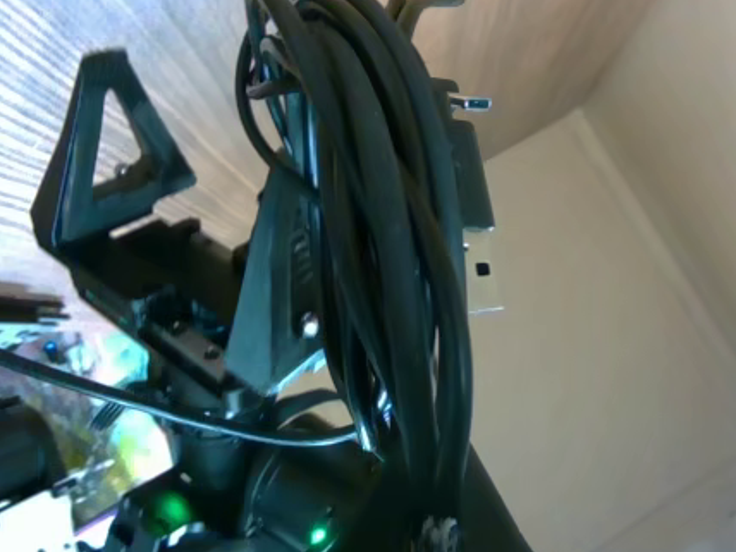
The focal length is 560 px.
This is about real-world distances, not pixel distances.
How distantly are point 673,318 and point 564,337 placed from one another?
190 millimetres

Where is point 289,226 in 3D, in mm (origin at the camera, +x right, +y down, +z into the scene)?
(-24, -16, 180)

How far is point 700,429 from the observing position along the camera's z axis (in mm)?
882

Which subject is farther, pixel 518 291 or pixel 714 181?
pixel 518 291

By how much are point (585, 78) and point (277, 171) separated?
0.74 metres

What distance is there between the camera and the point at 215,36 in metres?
0.33

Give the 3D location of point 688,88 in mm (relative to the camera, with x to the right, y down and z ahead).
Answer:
(405, -237, 653)

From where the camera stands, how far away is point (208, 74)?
0.36 metres

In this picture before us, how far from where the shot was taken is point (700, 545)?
2.866 feet

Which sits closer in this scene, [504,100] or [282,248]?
[282,248]

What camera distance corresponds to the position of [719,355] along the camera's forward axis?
885 mm

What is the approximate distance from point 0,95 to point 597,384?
2.881 ft

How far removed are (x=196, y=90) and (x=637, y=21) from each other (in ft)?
1.85

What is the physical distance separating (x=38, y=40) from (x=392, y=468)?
0.951 ft

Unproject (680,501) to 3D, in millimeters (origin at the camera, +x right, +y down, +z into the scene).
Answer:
(523, 380, 881)

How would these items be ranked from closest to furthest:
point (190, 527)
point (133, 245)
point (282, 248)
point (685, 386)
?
1. point (282, 248)
2. point (133, 245)
3. point (190, 527)
4. point (685, 386)

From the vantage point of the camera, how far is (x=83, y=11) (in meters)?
0.28

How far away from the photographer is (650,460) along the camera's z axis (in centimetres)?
89.0

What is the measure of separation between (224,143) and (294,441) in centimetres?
26.9

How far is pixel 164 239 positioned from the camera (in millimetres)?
263

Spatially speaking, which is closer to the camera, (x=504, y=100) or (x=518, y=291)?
(x=504, y=100)

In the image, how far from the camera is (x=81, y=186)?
23.5 cm

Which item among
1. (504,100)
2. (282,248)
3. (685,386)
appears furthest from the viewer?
(685,386)
